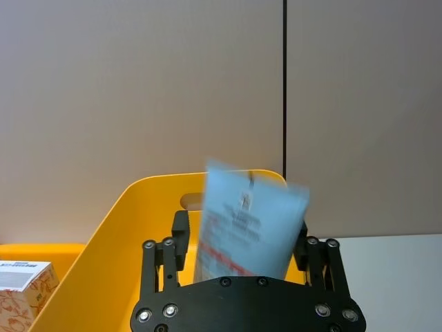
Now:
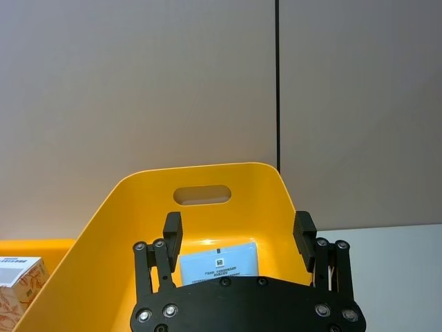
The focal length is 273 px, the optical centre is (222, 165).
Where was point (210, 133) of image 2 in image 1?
[217, 139]
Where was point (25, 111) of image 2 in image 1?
[36, 118]
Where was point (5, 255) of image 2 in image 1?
[15, 259]
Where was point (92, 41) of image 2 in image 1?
[102, 50]
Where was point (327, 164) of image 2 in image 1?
[332, 170]
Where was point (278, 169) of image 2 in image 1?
[284, 175]
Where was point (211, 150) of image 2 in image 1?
[217, 156]
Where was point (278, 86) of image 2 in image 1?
[284, 94]
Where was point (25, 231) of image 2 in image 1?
[33, 236]
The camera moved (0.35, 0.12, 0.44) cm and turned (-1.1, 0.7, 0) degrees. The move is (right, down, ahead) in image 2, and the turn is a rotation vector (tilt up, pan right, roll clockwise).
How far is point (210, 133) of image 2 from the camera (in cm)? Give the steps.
Same point in image 1: (217, 139)
Lens distortion: small
Without the rotation = (217, 139) rotated by (1.1, -0.7, 0) degrees = (214, 134)
Shift in x = 214 - 210 = 4 px, too small to triangulate
Depth by eye: about 34.1 cm
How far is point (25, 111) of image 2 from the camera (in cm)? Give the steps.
Same point in image 1: (36, 118)
Lens distortion: small
Without the rotation = (36, 118) rotated by (1.1, -0.7, 0) degrees = (30, 112)
Shift in x = 30 - 25 = 5 px, too small to triangulate
Depth by eye: about 33.6 cm
